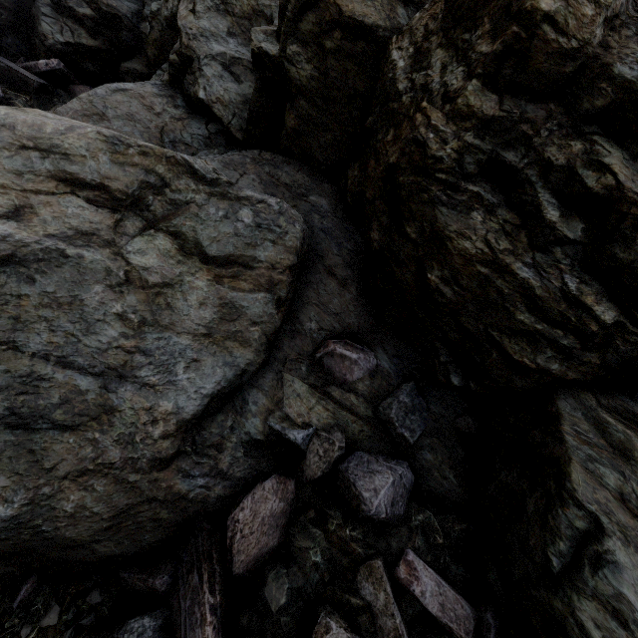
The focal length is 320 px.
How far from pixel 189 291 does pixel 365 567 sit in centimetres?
283

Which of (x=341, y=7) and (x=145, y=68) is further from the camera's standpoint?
(x=145, y=68)

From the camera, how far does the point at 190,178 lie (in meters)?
2.97

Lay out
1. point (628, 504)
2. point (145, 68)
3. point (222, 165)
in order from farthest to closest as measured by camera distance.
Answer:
point (145, 68) → point (222, 165) → point (628, 504)

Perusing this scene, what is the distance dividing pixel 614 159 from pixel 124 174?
154 inches

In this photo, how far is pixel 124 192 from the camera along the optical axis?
277 centimetres

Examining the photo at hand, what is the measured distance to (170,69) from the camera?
655cm

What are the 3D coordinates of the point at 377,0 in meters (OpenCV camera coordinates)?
(0.72, -3.91, 3.92)

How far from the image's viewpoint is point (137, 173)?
9.18 ft

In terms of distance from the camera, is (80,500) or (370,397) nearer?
(80,500)

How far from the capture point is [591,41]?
2.31 meters

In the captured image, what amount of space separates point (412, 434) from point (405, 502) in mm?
639

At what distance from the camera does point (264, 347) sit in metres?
3.43

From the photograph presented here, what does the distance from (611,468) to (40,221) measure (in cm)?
472

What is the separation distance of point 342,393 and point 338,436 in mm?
457

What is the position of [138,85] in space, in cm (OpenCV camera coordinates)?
(-366, -473, 646)

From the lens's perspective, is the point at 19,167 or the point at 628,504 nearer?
the point at 628,504

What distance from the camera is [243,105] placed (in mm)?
5719

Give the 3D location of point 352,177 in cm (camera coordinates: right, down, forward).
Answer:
(45, -189, 427)

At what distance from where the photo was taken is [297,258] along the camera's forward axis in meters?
3.72

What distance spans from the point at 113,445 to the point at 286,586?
6.04 ft

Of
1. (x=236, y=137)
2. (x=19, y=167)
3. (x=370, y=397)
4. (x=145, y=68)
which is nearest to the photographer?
(x=19, y=167)

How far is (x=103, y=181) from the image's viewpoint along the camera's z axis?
106 inches
